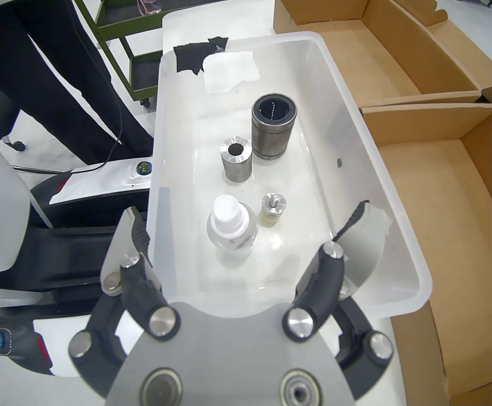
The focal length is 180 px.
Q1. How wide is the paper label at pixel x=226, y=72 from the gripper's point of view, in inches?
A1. about 1.8 inches

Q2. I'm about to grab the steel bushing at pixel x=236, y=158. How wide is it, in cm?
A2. about 3.5 centimeters

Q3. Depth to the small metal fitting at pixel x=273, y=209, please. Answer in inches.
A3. about 7.5 inches

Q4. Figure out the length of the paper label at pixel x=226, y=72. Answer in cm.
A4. about 7.2 centimeters

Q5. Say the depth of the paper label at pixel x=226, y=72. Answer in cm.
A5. about 24.1 centimeters

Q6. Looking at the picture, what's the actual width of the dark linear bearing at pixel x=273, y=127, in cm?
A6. about 4.8 centimeters

